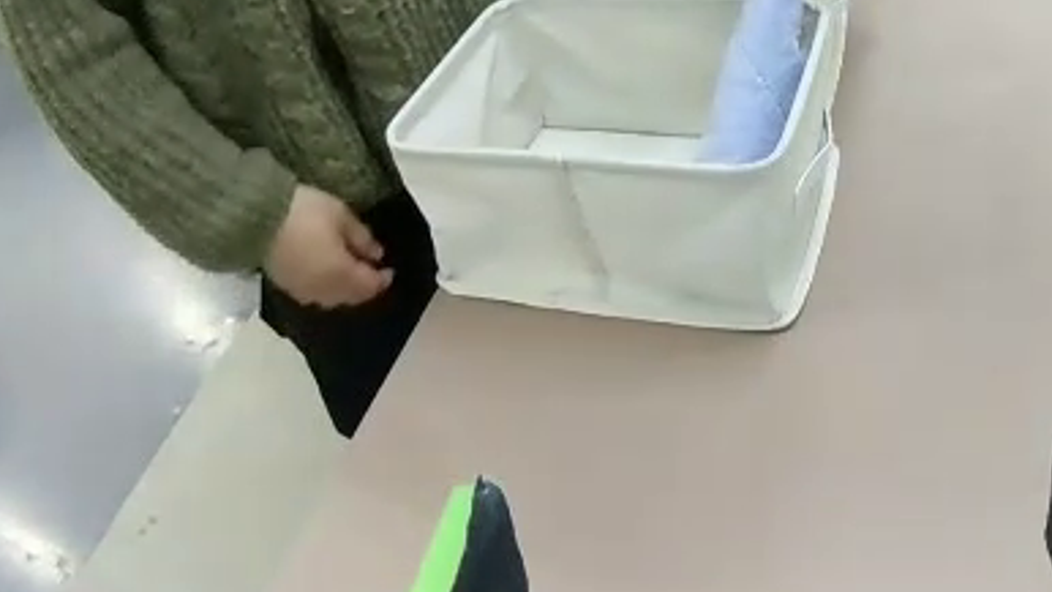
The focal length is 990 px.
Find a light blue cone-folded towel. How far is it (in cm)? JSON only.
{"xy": [761, 58], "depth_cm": 67.3}
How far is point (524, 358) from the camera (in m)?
0.680
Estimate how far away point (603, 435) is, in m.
0.620
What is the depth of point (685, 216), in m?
0.626
